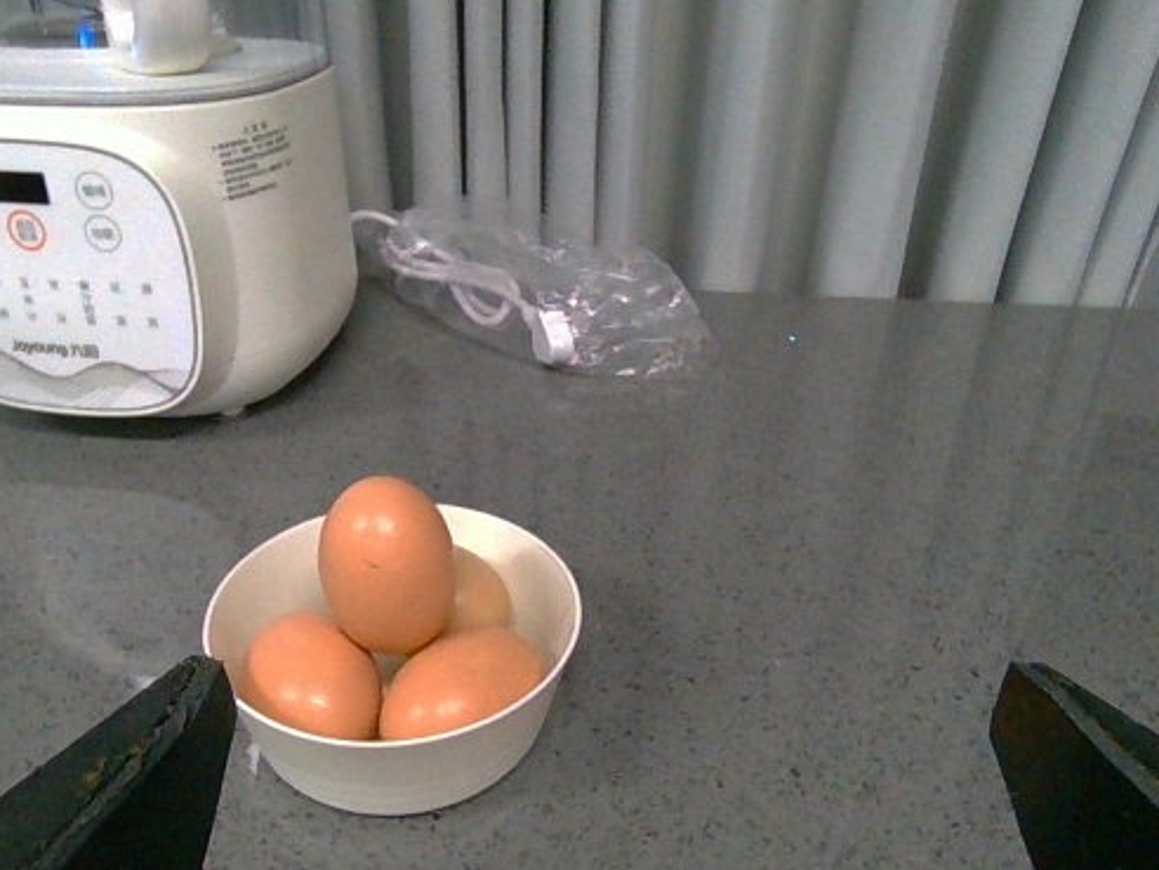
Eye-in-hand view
Should a planner that only sees the left half of the picture be able to grasp the bowl at (401, 776)? yes
Which way should the bowl at (401, 776) be pushed to move it toward the nearest side edge of the photo, left or right? left
